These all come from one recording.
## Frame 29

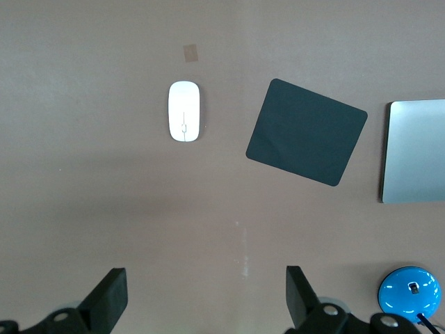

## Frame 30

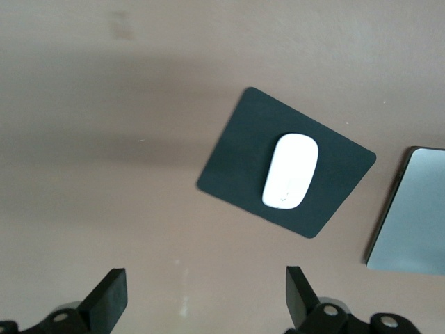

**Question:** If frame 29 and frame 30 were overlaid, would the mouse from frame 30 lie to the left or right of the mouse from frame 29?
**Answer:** right

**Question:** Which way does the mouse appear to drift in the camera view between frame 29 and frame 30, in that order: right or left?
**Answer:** right

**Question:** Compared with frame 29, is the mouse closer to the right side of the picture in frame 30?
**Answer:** yes

